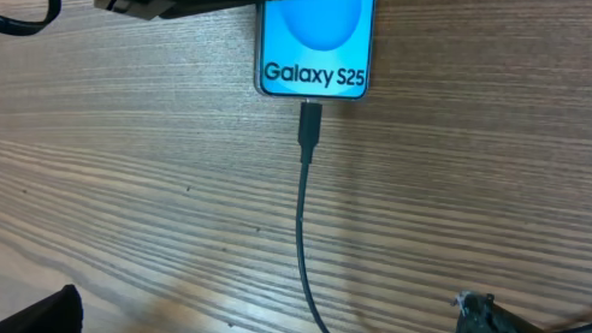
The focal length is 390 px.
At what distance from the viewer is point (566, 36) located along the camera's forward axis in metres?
0.198

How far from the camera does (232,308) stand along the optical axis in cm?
29.4

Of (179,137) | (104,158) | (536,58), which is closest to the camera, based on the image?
(536,58)

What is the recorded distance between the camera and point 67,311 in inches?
3.35

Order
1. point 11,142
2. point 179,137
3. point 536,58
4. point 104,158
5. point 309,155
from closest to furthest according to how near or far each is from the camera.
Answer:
point 536,58 < point 309,155 < point 179,137 < point 104,158 < point 11,142

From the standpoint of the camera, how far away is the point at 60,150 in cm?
33.8

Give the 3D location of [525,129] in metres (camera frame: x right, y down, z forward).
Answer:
(0.118, -0.019, 0.209)

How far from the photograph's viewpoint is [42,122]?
0.342 m

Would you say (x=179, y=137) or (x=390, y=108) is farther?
(x=179, y=137)

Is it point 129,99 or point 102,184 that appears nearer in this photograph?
point 129,99

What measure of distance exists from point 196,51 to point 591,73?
0.751ft

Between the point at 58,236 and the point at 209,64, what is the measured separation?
0.763ft

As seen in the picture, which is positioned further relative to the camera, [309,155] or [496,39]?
[309,155]

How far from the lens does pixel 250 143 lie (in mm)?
268

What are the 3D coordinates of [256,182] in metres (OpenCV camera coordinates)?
(-0.028, 0.011, 0.270)

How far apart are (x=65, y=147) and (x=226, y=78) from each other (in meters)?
0.178

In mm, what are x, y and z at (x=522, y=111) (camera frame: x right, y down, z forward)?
(117, -29, 208)

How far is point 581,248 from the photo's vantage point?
208 millimetres

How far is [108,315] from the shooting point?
347 mm

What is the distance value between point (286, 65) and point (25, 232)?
1.105 ft

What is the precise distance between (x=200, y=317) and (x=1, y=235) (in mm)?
254

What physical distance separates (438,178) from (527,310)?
0.086 metres

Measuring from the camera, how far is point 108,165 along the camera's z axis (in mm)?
319
